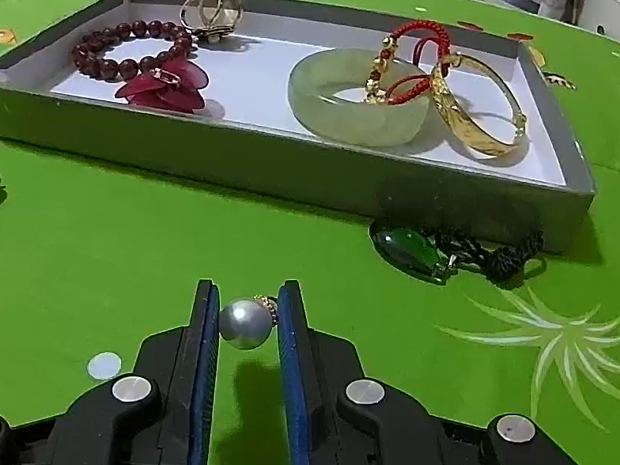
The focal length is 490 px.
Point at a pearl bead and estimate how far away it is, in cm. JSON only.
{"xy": [245, 321], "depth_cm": 12.0}
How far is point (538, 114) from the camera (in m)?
0.24
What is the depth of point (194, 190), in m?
0.20
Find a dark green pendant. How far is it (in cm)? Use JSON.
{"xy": [399, 247], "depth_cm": 17.1}
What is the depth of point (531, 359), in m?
0.14
